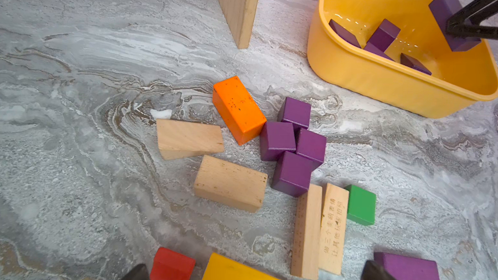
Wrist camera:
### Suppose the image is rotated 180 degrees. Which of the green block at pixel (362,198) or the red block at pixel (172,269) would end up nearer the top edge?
The red block

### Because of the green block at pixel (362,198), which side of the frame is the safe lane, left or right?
Left

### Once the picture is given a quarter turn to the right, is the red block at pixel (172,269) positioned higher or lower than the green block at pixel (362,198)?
Higher

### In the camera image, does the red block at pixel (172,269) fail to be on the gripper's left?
No

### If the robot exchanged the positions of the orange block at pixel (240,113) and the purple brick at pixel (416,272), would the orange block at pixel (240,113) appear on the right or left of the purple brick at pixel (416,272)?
Right

